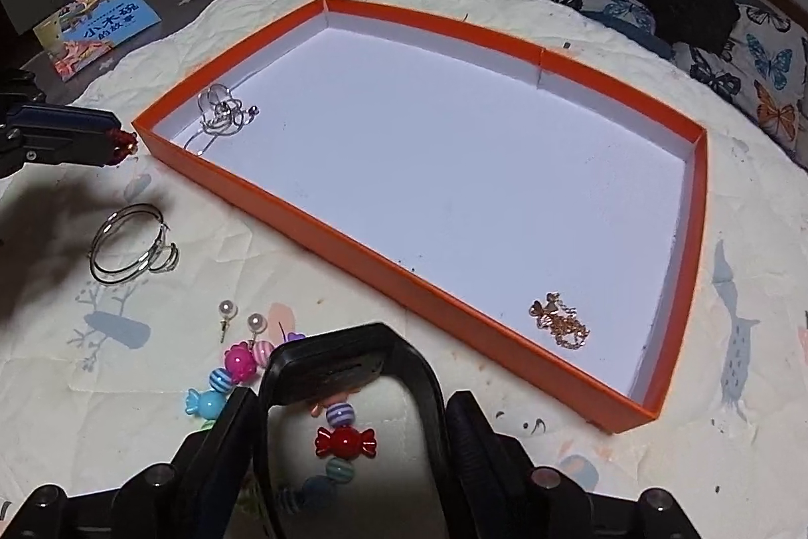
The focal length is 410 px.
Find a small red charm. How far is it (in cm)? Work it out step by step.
Pixel: (342, 442)
Endpoints: (315, 443), (376, 443)
Apparent size = 376 - 315 = 61 px
Physical size: about 2.1 cm
Distance from the camera = focal length * physical size / apparent size = 410 * 2.1 / 61 = 14.1 cm
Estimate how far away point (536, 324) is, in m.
0.15
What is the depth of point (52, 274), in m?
0.19
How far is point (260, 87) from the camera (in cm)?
25.4
